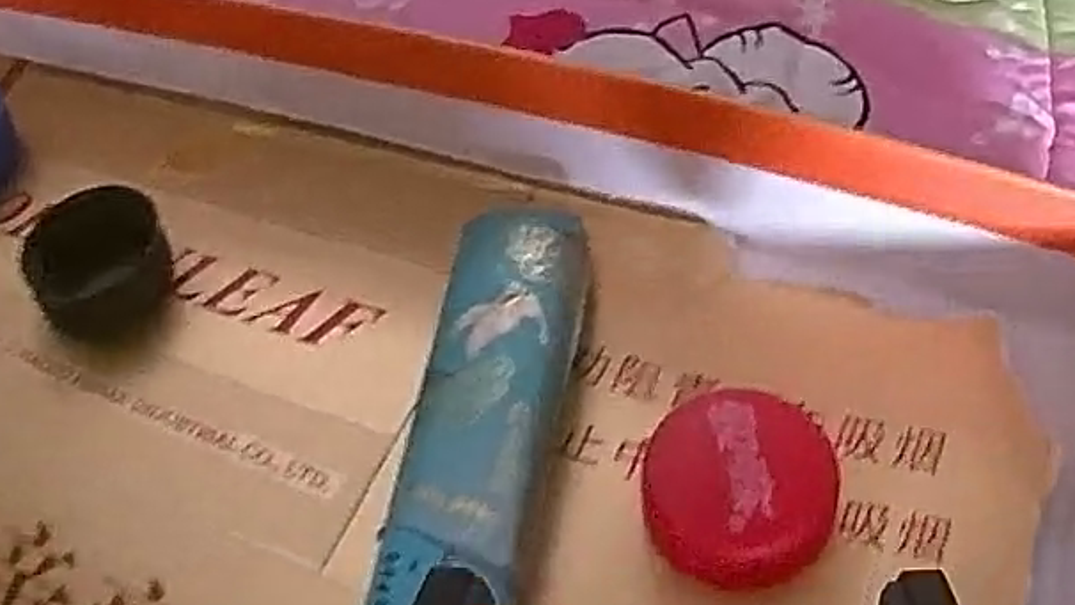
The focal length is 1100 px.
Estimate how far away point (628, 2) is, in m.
0.242
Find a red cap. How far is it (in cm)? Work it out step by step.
Pixel: (738, 485)
Edges: (729, 592), (749, 387)
Size in the image = sqrt((749 - 729)^2 + (592 - 387)^2) = 206 px
Real size ≈ 3.1 cm
Distance from the camera = focal length * real size / size in the image = 1100 * 3.1 / 206 = 16.6 cm
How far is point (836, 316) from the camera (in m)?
0.189
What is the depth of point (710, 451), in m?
0.162
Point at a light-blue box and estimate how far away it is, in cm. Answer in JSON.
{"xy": [486, 414], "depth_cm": 16.4}
